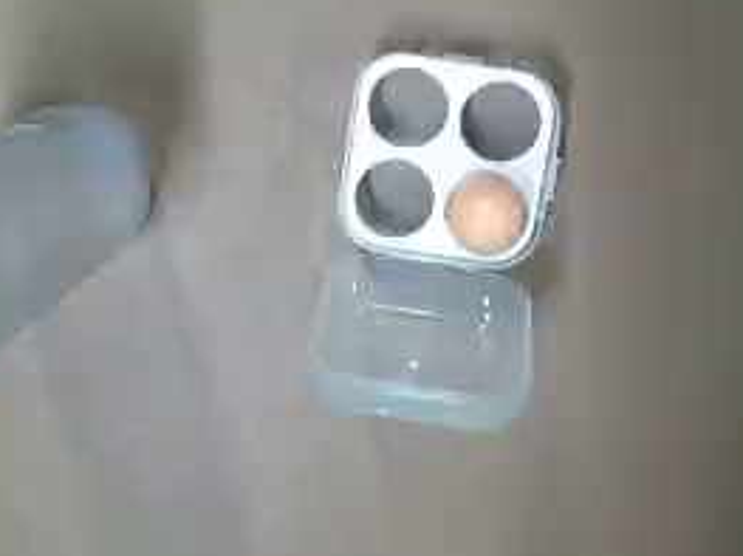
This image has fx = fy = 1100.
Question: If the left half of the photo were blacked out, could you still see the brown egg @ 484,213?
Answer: yes

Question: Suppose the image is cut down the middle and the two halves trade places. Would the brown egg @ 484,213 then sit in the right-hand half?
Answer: no

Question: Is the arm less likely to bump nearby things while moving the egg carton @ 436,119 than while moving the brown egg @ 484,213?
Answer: no

